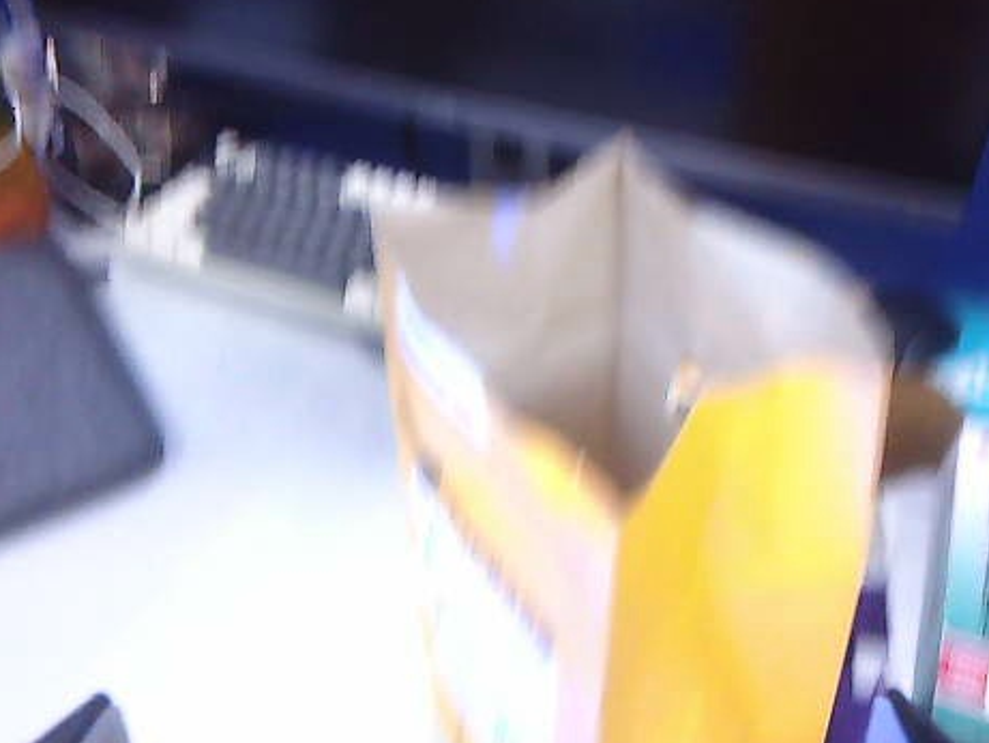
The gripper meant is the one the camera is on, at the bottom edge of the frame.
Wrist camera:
side shift to align with the yellow paper bag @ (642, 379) - 2.4 cm to the right
